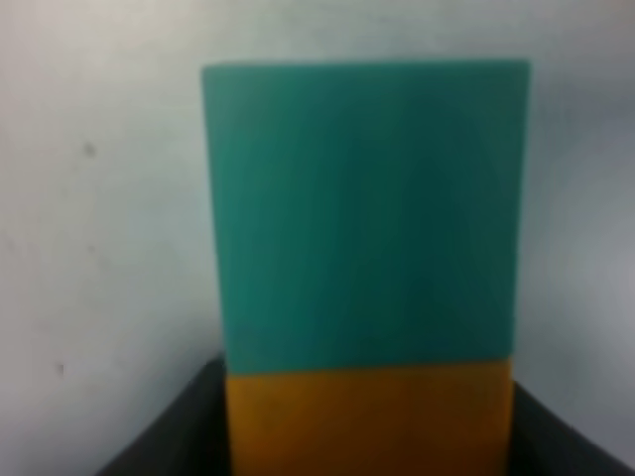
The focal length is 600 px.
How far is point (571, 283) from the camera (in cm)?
13.0
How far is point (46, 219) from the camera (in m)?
0.114
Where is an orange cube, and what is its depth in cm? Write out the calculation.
Location: (368, 421)
Edges: (228, 434), (510, 416)
Size in pixels = sqrt((510 - 228)^2 + (434 - 416)^2) = 283 px
True size ≈ 4.7 cm
Depth = focal length * true size / size in pixels = 600 * 4.7 / 283 = 10.0 cm
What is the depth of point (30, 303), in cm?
11.8
